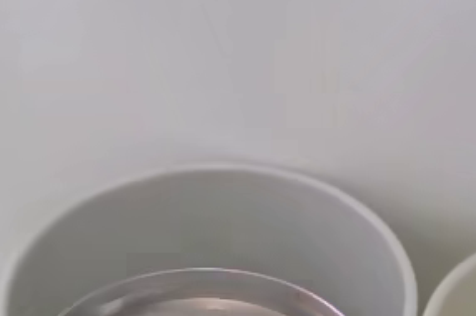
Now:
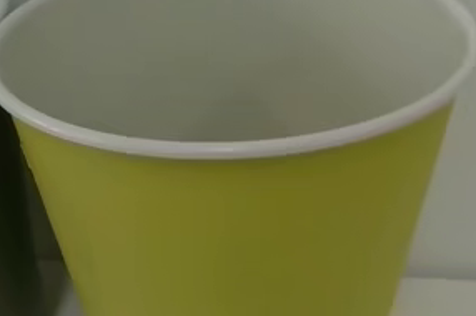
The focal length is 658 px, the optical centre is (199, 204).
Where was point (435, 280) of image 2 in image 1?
out of view
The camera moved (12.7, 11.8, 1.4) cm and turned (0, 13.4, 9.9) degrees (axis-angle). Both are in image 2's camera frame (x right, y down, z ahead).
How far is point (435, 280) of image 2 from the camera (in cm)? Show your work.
In image 1: out of view, so can't triangulate
Estimated depth ≈ 47.5 cm
